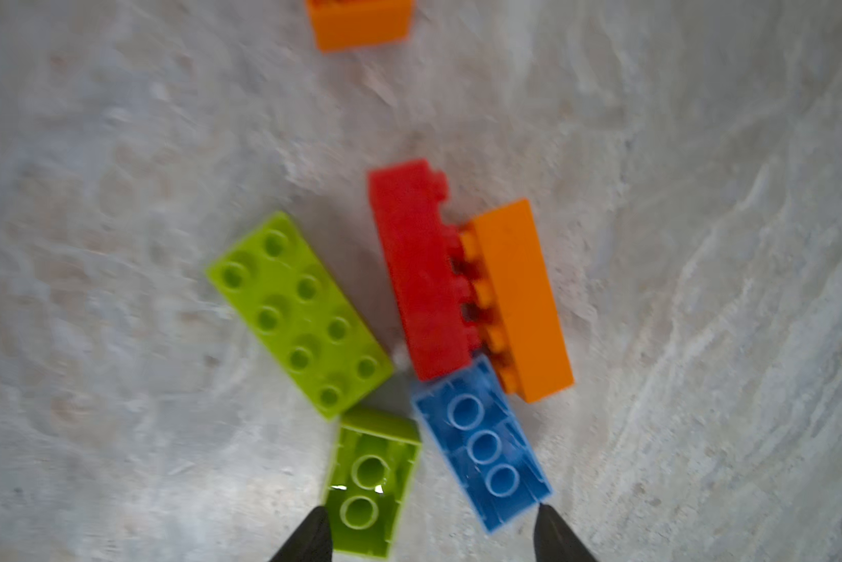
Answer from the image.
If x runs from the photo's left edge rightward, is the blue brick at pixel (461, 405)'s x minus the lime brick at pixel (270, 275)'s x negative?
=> no
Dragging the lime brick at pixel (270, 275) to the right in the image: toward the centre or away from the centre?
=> toward the centre
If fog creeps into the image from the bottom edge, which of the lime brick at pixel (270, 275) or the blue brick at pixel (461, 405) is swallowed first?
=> the blue brick
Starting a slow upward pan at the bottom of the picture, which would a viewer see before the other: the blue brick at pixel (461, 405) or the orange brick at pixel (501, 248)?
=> the blue brick
